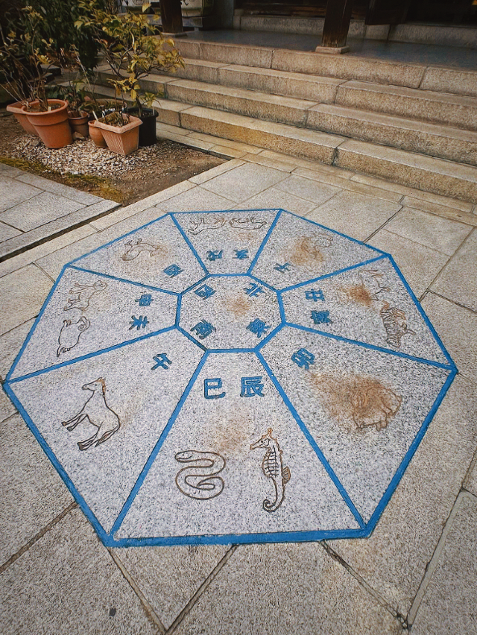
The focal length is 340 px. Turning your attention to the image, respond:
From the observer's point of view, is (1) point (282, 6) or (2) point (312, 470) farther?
(1) point (282, 6)

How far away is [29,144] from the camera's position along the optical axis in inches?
215

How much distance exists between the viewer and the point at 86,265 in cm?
324

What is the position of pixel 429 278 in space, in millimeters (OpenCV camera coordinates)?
(1702, -348, 3068)

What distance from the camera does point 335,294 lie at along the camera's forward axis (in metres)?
2.89

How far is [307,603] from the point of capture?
4.89ft

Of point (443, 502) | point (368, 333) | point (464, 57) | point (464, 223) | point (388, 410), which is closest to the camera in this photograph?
point (443, 502)

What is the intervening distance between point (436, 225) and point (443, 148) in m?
1.28

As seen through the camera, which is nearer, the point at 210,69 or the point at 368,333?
the point at 368,333

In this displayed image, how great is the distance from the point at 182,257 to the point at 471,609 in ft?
9.82

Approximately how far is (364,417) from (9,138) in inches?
268

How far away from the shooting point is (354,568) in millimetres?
1570

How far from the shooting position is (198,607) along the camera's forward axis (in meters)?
1.48

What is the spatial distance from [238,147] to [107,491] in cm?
507

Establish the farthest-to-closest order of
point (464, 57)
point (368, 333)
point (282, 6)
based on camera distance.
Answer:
1. point (282, 6)
2. point (464, 57)
3. point (368, 333)

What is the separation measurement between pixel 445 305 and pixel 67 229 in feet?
12.3

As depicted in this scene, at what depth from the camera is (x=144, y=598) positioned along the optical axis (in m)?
1.50

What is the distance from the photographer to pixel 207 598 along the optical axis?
1505mm

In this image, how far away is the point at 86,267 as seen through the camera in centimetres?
322

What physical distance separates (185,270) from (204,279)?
23cm

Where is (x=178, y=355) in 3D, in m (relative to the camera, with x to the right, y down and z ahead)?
(-0.42, 0.27, 2.43)

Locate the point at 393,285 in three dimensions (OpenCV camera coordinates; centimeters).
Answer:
(134, -28, 299)

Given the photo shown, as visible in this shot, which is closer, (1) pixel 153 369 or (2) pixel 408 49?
(1) pixel 153 369
